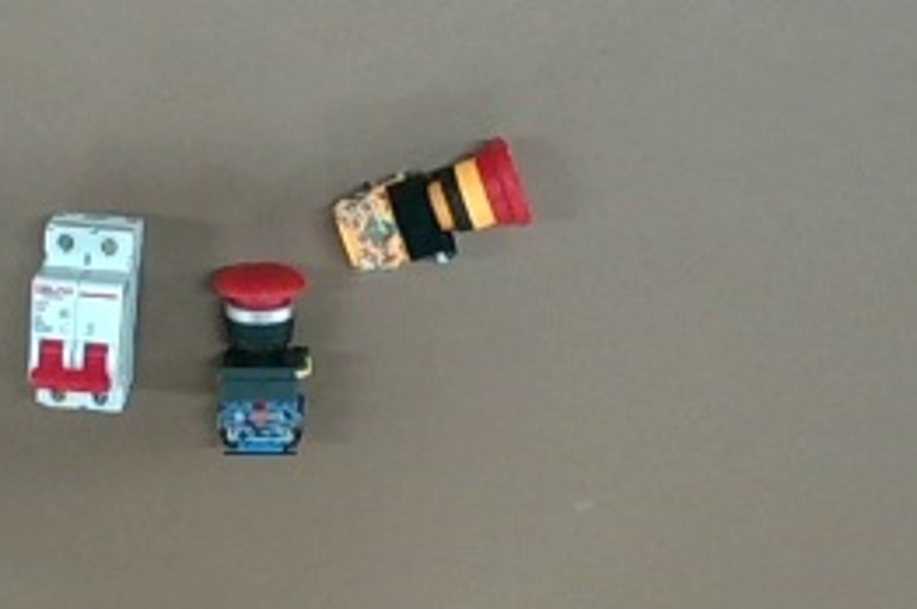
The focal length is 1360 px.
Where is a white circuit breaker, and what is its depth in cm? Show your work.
Position in the image: (92, 253)
Endpoints: (76, 406), (90, 214)
Apparent size = √((90 - 76)² + (406 - 214)²) = 193 px
True size ≈ 7.7 cm
Distance from the camera = focal length × true size / apparent size = 1360 × 7.7 / 193 = 54.3 cm
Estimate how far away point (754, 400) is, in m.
0.597
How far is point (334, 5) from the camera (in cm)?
56.3
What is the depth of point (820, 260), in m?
0.582
